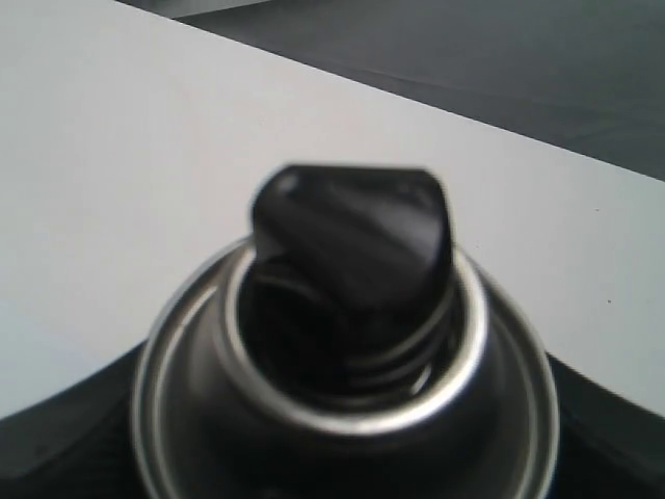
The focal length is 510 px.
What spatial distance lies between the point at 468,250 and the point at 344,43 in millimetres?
572

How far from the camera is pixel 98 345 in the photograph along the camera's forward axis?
0.819ft

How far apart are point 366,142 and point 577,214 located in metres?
0.15

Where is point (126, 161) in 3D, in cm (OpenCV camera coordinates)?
(-13.9, -4.6, 34.9)

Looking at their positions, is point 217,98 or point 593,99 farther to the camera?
point 593,99

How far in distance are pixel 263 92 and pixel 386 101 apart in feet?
0.33

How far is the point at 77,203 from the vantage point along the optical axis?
32.0cm

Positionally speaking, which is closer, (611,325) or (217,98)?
(611,325)

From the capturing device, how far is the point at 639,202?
0.33m

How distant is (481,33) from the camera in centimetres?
66.2

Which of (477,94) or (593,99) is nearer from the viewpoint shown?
(593,99)

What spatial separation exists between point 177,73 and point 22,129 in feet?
0.41

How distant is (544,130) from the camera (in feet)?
2.32

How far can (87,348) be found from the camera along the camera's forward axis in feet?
0.82

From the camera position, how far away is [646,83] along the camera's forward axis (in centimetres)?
60.2

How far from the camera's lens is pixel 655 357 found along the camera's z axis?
251mm

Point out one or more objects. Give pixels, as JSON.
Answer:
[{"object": "black nozzle", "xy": [352, 244]}]

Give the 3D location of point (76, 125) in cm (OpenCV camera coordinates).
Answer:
(-18.6, -7.6, 37.7)
